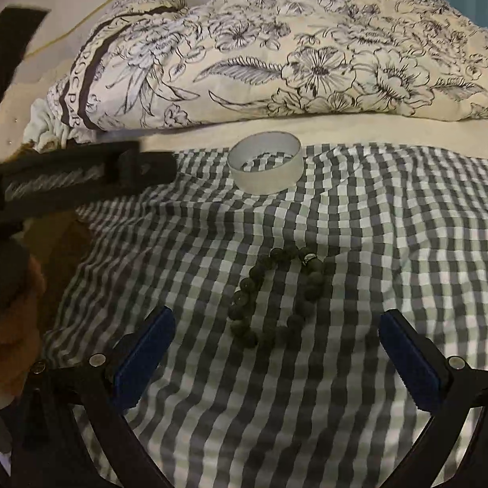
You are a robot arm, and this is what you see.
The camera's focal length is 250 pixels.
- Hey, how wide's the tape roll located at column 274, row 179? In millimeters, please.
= 77
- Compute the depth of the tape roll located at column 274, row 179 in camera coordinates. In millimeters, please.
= 237
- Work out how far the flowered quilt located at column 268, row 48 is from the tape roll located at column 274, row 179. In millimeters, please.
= 230
